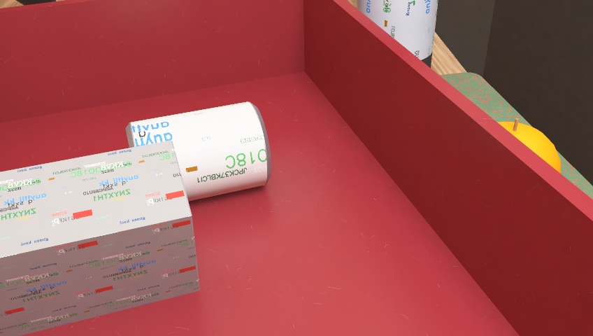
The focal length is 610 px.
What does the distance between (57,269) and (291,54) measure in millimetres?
428

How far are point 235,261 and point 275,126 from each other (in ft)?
0.669

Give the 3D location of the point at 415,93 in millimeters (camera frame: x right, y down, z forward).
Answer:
(92, -58, 470)

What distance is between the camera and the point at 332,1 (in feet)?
1.969

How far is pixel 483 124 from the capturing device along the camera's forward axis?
0.393 meters

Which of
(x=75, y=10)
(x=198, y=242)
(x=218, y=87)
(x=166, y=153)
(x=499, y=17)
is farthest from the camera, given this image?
(x=499, y=17)

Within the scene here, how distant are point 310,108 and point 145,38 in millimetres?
192

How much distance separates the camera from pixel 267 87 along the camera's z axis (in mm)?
703

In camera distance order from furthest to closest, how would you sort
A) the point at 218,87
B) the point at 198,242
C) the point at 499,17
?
1. the point at 499,17
2. the point at 218,87
3. the point at 198,242

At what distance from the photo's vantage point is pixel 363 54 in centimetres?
55.1

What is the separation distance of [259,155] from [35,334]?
209 millimetres

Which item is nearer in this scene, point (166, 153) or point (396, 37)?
point (166, 153)

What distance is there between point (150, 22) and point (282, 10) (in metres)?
0.147

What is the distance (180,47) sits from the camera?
670 mm

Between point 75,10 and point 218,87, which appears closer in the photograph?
point 75,10

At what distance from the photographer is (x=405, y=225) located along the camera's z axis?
49.3 cm

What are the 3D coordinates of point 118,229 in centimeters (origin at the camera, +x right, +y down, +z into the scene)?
(-10.4, 3.6, 35.5)

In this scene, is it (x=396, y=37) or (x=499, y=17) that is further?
(x=499, y=17)

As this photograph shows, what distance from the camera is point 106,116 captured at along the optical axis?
0.656 metres

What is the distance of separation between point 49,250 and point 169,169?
86mm

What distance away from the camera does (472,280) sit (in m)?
0.440

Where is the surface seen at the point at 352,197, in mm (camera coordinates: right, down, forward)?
(48, 26, 525)

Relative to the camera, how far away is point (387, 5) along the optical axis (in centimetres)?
62.7
